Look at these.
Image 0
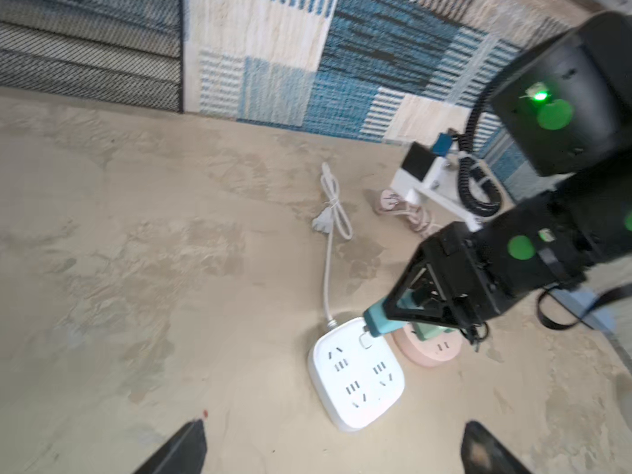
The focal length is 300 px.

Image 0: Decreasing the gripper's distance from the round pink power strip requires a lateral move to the right.
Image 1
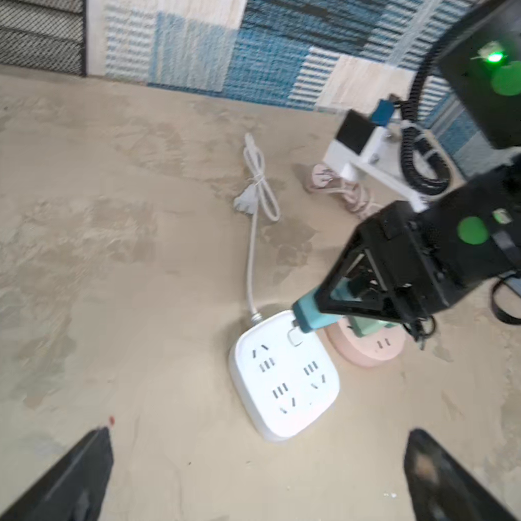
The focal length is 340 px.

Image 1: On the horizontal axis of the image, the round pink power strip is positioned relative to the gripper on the right.
